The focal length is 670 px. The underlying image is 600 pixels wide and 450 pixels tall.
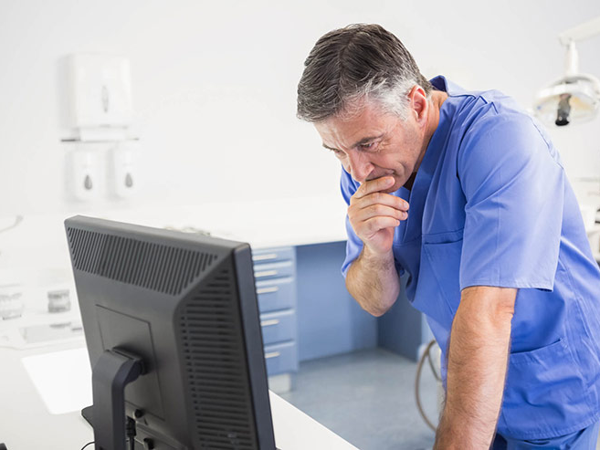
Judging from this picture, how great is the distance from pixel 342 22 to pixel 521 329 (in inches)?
141

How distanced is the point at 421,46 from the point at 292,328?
2255mm

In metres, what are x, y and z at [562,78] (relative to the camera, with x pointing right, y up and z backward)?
(0.87, 0.49, -2.23)

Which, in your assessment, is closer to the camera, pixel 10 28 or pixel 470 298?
pixel 470 298

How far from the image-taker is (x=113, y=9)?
3.71 meters

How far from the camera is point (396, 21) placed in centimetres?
458

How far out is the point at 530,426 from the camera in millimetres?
1284

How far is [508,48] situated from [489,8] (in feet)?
1.15

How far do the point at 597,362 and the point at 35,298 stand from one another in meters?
2.03

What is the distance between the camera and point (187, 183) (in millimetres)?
4042

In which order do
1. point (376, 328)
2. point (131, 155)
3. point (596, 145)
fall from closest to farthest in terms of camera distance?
point (131, 155) → point (376, 328) → point (596, 145)

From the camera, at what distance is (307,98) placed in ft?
3.89

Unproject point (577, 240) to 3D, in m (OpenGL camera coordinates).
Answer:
(0.52, -0.03, -1.25)

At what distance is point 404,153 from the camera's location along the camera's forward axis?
127cm

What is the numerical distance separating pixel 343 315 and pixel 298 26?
6.19ft

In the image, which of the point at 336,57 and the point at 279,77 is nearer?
the point at 336,57

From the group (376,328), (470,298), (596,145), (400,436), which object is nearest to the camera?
(470,298)

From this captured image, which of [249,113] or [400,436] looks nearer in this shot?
[400,436]

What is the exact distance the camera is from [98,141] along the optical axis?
3.73 m

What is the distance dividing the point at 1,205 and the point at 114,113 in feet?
2.50

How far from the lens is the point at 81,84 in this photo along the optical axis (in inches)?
140

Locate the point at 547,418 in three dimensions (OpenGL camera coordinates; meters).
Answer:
(0.47, -0.37, -1.27)

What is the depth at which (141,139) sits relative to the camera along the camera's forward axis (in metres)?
3.86
